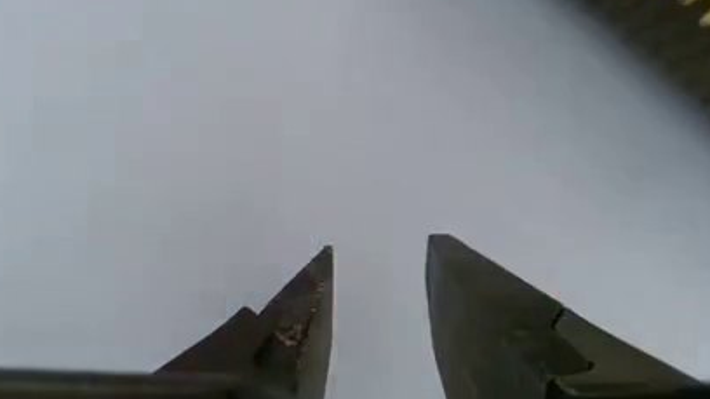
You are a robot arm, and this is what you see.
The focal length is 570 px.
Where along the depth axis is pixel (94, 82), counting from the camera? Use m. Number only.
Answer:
0.125
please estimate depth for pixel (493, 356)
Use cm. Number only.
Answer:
7.5
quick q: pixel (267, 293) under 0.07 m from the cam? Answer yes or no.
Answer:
No.
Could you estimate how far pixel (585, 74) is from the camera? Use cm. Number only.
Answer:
16.3
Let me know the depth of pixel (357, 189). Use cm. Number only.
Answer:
13.9
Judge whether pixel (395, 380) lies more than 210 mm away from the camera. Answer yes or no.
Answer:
No.
